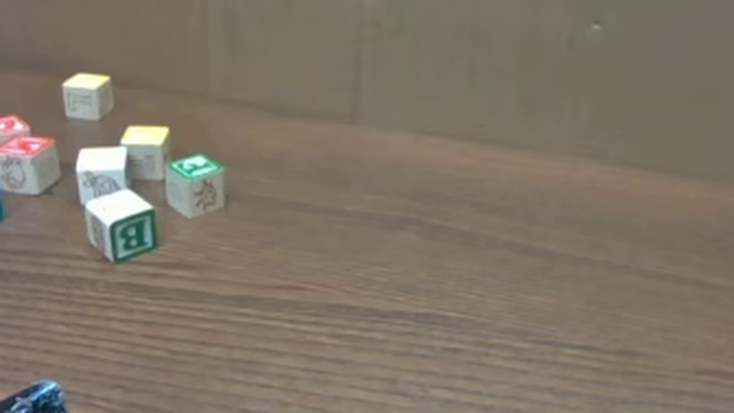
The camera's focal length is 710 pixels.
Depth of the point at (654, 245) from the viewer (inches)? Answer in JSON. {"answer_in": 19.3}
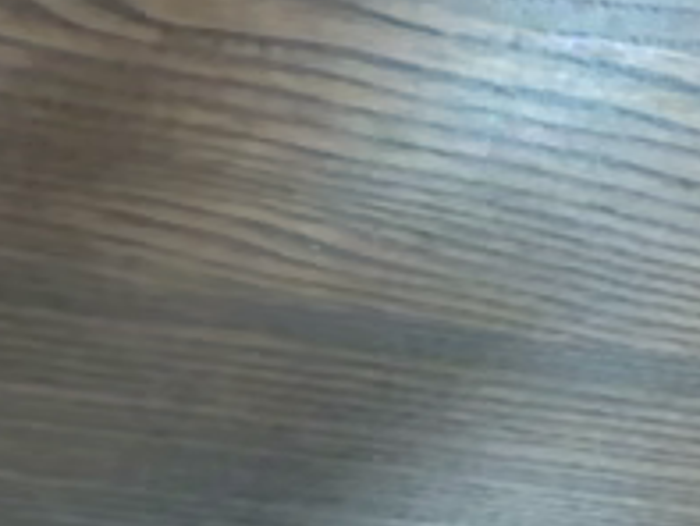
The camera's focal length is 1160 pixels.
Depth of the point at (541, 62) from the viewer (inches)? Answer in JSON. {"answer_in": 10.6}
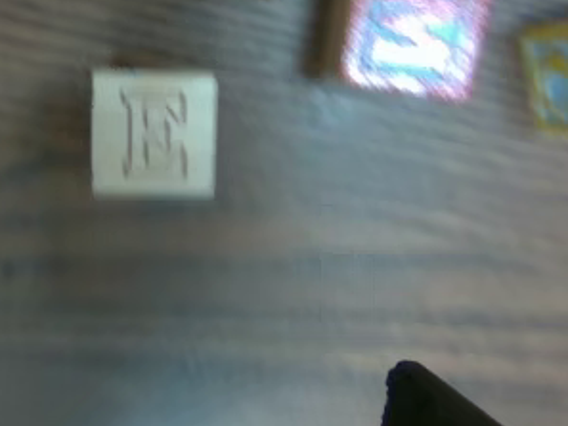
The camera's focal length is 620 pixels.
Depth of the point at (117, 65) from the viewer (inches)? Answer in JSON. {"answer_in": 6.7}
